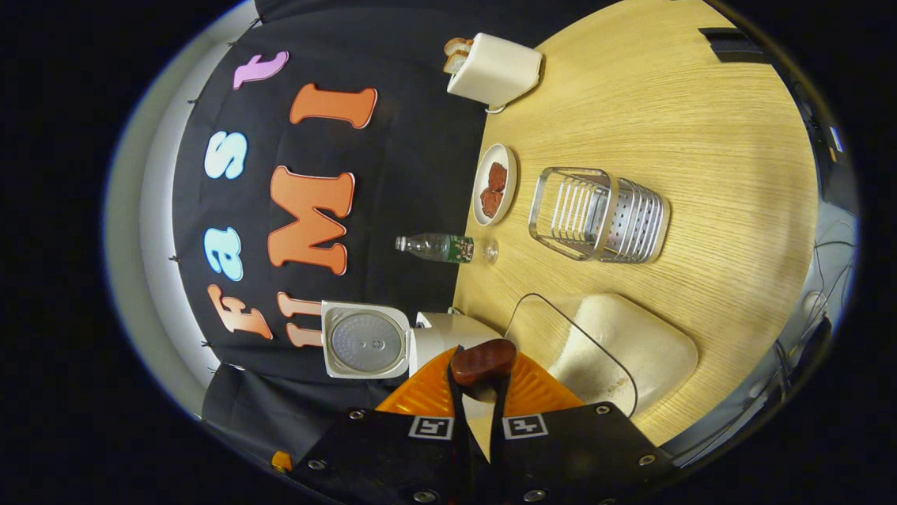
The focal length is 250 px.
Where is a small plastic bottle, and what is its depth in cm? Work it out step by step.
Pixel: (435, 248)
Edge pixels: (395, 243), (497, 252)
Span in the image = sqrt((497 - 395)^2 + (252 - 243)^2) = 102 px
Real span ≈ 21.7 cm
Distance = focal length * real span / span in the image = 250 * 21.7 / 102 = 53.2 cm
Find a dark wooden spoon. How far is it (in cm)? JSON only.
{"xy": [482, 362], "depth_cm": 10.3}
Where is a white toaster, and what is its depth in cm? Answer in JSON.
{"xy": [495, 70], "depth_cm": 36.2}
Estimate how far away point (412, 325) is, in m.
0.893
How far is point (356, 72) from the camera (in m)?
0.591
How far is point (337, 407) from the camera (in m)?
0.734
